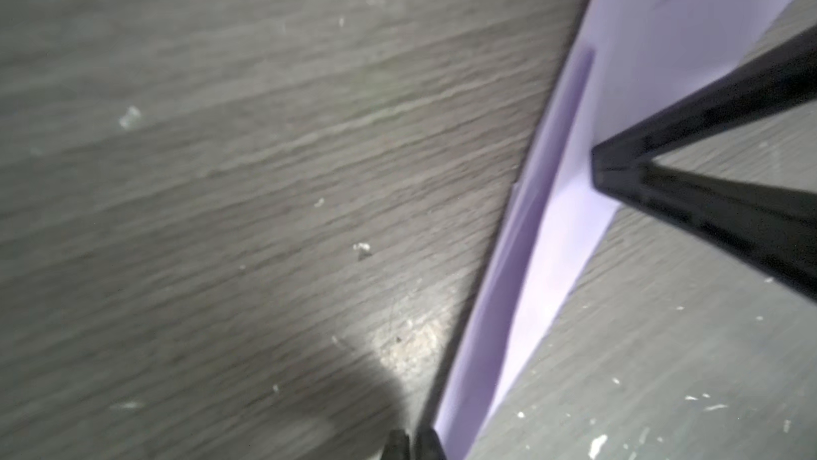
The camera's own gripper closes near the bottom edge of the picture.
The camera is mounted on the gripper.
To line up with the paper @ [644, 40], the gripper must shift right.
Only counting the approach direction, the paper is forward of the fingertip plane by 72 mm.
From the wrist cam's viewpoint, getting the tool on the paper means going up.
